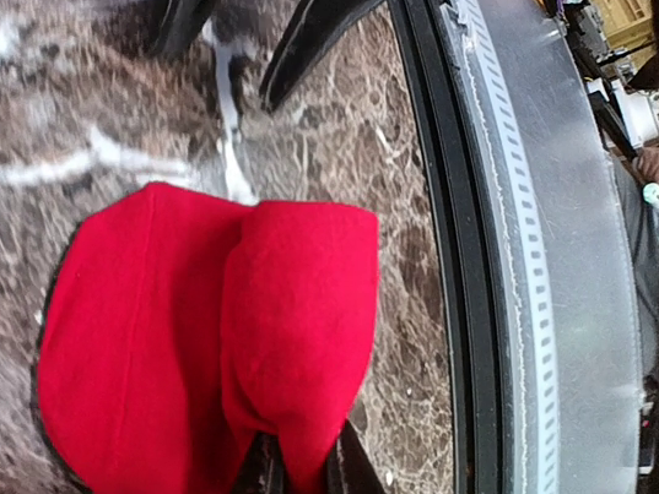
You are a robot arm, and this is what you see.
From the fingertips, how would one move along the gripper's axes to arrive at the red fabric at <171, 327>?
Left by 3.1 cm, up by 2.2 cm, forward by 1.3 cm
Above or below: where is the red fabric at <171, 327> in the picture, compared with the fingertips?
Above
